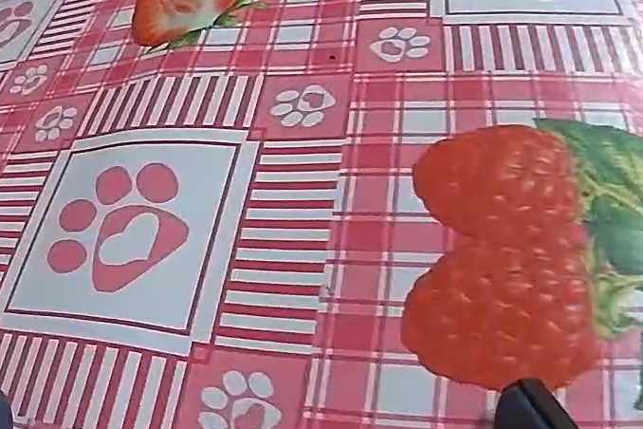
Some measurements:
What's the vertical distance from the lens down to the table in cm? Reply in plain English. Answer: The camera is at 12.6 centimetres.
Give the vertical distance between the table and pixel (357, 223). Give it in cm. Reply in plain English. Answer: It's 0.0 centimetres up.
